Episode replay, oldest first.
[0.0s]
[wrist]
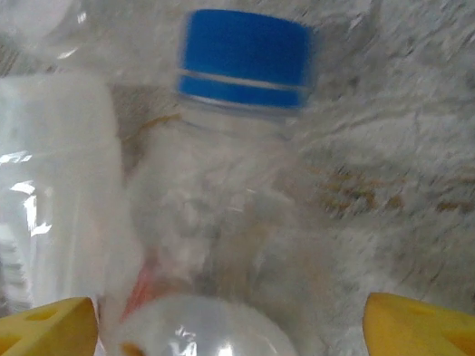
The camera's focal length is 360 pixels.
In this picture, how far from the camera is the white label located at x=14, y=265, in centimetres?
12.1 centimeters from the camera.
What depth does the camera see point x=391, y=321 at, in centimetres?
About 8.0 centimeters from the camera.
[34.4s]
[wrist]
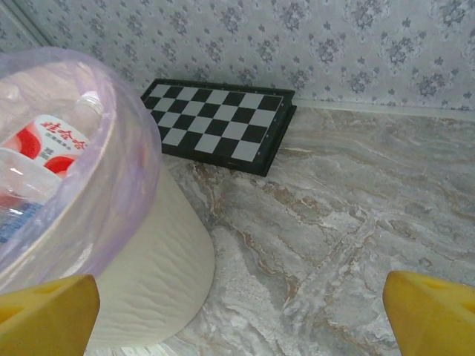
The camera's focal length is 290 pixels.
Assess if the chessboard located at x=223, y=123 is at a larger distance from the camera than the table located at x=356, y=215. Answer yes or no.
Yes.
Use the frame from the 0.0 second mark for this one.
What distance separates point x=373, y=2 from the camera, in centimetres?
That's 9.4 centimeters.
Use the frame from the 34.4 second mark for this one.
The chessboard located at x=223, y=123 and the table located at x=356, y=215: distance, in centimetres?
~29.2 centimeters
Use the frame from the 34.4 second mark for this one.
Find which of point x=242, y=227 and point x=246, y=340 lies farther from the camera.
Point x=242, y=227.
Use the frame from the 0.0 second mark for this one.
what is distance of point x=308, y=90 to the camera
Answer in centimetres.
Roughly 10.5 centimeters.
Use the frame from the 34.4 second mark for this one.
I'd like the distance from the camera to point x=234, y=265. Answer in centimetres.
44.2 centimeters or so.
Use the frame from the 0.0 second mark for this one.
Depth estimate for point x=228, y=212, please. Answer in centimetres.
About 13.5 centimeters.
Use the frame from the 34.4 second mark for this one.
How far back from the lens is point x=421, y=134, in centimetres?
Somewhere near 48.3 centimeters.
